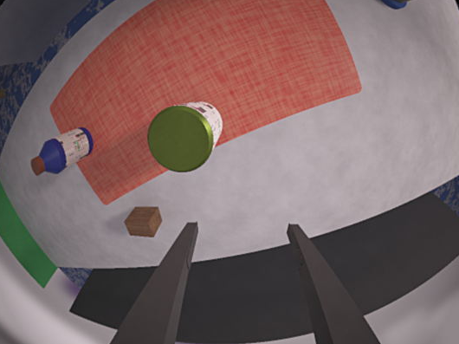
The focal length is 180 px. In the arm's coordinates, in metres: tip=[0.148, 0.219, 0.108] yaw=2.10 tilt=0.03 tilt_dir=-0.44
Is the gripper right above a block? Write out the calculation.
Block: at (144, 221)
Spot straight below the gripper: (241, 154)
Gap right in the picture ≈ -0.176 m
Gap up in the picture ≈ -0.114 m
Picture right, in the arm's axes = (cos(yaw), sin(yaw)) = (cos(2.10), sin(2.10)) = (-0.505, 0.863)
Picture up, in the arm's axes = (-sin(yaw), cos(yaw)) = (-0.863, -0.505)
Move = gap right · picture right + gap up · picture up = -0.176 · (-0.505, 0.863) + (-0.114) · (-0.863, -0.505) = (0.187, -0.094) m
Target = tip + move = (0.148, 0.219) + (0.187, -0.094) = (0.335, 0.125) m
Distance to move = √(0.187² + (-0.094)²) = 0.209 m
Lined up (within 0.02 m)? 0.209 ≥ 0.02, so no
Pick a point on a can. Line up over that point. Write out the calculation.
Can: at (184, 135)
Spot straight below the gripper: (241, 154)
Gap right in the picture ≈ -0.060 m
Gap up in the picture ≈ 0.055 m
Picture right, in the arm's axes = (cos(yaw), sin(yaw)) = (cos(2.10), sin(2.10)) = (-0.505, 0.863)
Picture up, in the arm's axes = (-sin(yaw), cos(yaw)) = (-0.863, -0.505)
Move = gap right · picture right + gap up · picture up = -0.060 · (-0.505, 0.863) + 0.055 · (-0.863, -0.505) = (-0.017, -0.080) m
Target = tip + move = (0.148, 0.219) + (-0.017, -0.080) = (0.131, 0.139) m
Distance to move = √((-0.017)² + (-0.080)²) = 0.082 m
Lined up before the move (within 0.02 m)? 0.082 ≥ 0.02, so no
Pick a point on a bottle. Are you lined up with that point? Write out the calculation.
Bottle: at (63, 152)
Spot straight below the gripper: (241, 154)
Gap right in the picture ≈ -0.296 m
Gap up in the picture ≈ 0.040 m
Picture right, in the arm's axes = (cos(yaw), sin(yaw)) = (cos(2.10), sin(2.10)) = (-0.505, 0.863)
Picture up, in the arm's axes = (-sin(yaw), cos(yaw)) = (-0.863, -0.505)
Move = gap right · picture right + gap up · picture up = -0.296 · (-0.505, 0.863) + 0.040 · (-0.863, -0.505) = (0.115, -0.276) m
Target = tip + move = (0.148, 0.219) + (0.115, -0.276) = (0.263, -0.057) m
Distance to move = √(0.115² + (-0.276)²) = 0.299 m
Lined up (within 0.02 m)? 0.299 ≥ 0.02, so no
